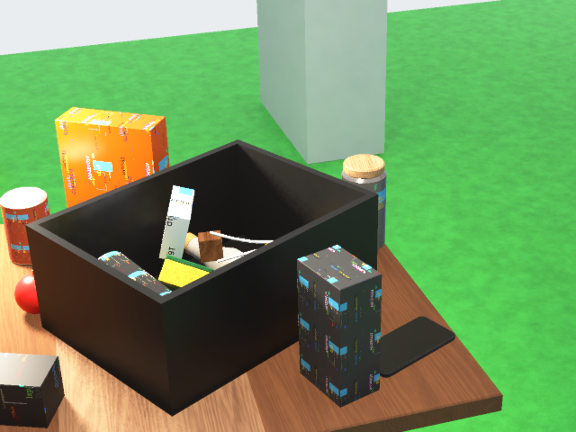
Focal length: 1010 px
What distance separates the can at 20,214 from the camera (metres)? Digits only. 1.60
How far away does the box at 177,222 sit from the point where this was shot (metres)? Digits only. 1.42
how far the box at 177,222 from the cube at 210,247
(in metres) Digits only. 0.08
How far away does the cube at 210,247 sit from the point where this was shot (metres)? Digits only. 1.48
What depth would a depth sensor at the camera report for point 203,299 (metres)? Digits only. 1.27
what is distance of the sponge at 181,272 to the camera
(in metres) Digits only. 1.35
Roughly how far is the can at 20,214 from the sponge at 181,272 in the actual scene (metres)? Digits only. 0.38
